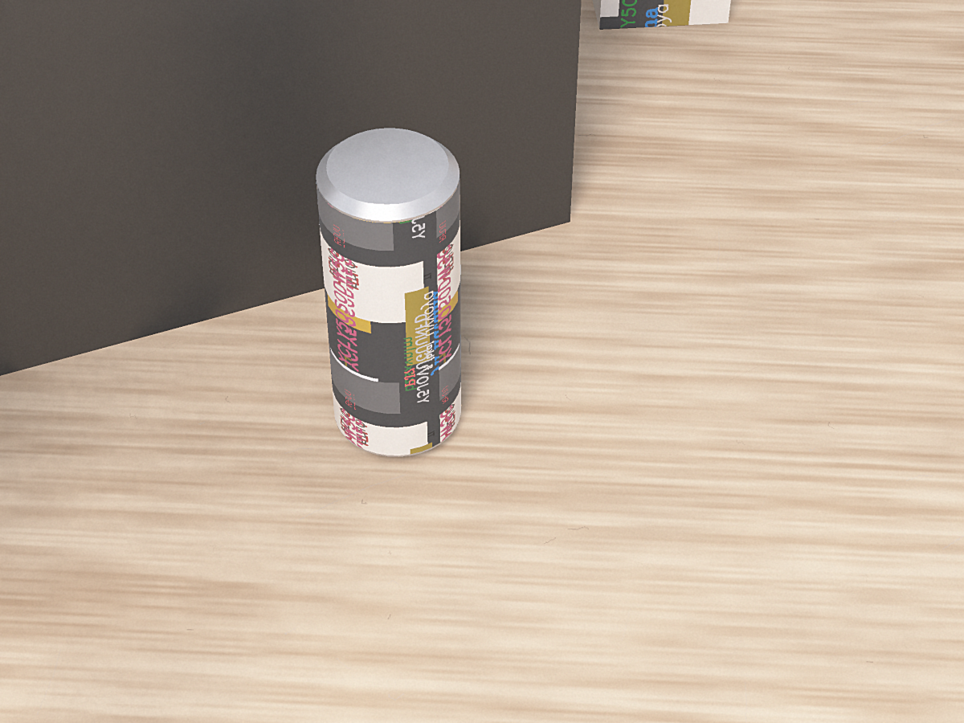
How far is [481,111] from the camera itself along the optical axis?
77.7 centimetres

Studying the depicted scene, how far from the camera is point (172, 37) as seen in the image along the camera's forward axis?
69.1cm

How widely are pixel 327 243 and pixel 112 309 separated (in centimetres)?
14.5

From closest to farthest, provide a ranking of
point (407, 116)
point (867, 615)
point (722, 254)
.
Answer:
1. point (867, 615)
2. point (407, 116)
3. point (722, 254)

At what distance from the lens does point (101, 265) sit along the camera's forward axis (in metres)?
0.75

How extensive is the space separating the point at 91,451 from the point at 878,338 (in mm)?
342

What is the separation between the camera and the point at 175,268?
2.520 ft

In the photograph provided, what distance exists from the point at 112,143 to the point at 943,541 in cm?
36.5

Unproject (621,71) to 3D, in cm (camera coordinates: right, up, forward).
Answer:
(7.2, 15.0, 92.9)

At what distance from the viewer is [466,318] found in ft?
2.61

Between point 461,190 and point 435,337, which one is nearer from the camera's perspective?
point 435,337

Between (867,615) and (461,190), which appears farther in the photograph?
(461,190)

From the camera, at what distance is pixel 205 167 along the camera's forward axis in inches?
29.07

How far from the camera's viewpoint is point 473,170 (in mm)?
798

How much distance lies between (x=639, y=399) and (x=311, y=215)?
0.533 feet

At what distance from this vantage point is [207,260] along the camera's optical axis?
772 mm

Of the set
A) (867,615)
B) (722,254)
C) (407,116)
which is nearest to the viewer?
(867,615)

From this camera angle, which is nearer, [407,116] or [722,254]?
[407,116]

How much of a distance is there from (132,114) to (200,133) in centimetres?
3.1

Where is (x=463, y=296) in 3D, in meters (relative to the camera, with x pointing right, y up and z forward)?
(-0.008, 0.029, 0.807)

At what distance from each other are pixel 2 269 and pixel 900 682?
39.0 centimetres

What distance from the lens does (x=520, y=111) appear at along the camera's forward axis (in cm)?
78.6

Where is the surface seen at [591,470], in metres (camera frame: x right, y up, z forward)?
(0.045, -0.044, 0.733)
